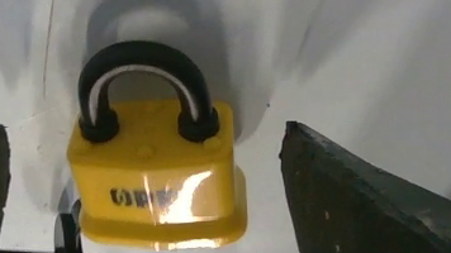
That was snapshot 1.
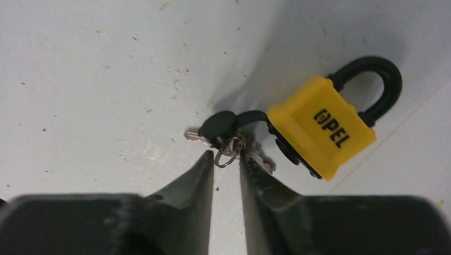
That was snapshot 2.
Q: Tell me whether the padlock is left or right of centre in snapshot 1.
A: left
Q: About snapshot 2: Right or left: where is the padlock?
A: right
